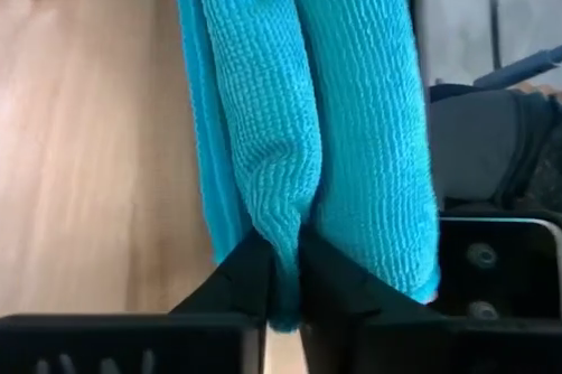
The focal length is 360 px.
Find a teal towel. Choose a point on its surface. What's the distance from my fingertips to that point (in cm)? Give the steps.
Where the fingertips would meet: at (279, 240), depth ≈ 11.0 cm
Teal towel: at (308, 101), depth ≈ 9.3 cm
Forward = object depth − fingertip depth = 9.3 − 11.0 = -1.7 cm
Right of the fingertips ≈ 0.6 cm
Down from the fingertips ≈ -3.8 cm
Straight-line distance = √(forward² + right² + down²) = √((-1.7)² + 0.6² + (-3.8)²) = 4.2 cm
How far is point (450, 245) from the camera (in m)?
0.127
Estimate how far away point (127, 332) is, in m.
0.035
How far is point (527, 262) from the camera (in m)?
0.112
